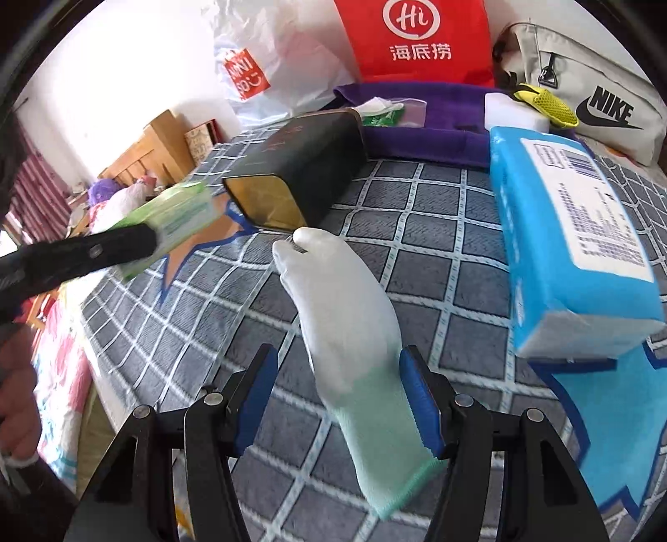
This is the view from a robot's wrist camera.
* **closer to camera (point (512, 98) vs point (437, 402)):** Point (437, 402).
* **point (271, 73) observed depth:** 295 mm.
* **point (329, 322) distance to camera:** 118 mm.
